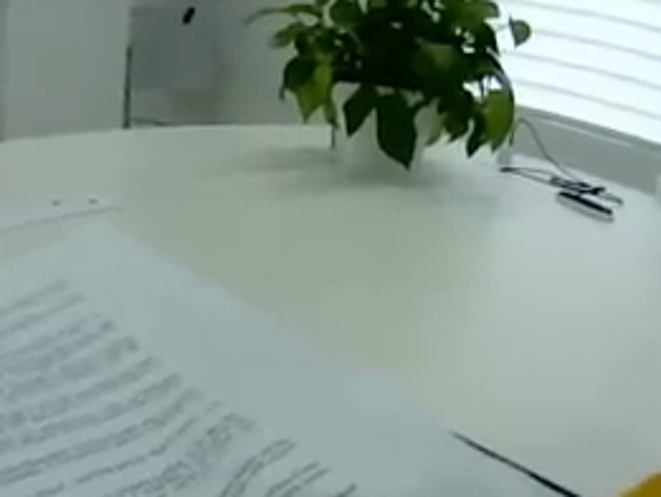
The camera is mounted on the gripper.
[request] the depth at pixel (644, 366)? Roughly is fine. Tell me briefly.
[reply] 276 mm, roughly.
[request] the depth at pixel (657, 391)? Roughly is fine. Tell me briefly.
[reply] 248 mm, roughly.
[request] the depth at pixel (150, 84)? Roughly is fine. Tell me briefly.
[reply] 3290 mm, roughly.
[request] the depth at pixel (201, 13)? Roughly is fine. Tell me briefly.
[reply] 2984 mm, roughly.
